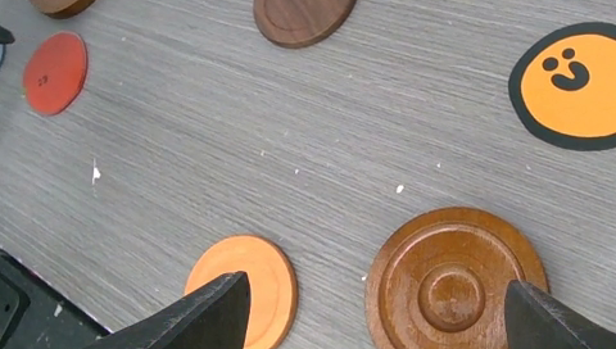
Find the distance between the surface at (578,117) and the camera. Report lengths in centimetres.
roughly 31.4 cm
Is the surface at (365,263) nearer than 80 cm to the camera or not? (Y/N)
Y
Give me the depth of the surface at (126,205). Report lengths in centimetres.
roughly 47.2 cm
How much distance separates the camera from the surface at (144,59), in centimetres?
roughly 51.5 cm
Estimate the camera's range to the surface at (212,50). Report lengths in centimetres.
roughly 47.9 cm
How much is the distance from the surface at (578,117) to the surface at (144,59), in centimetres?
roughly 36.6 cm
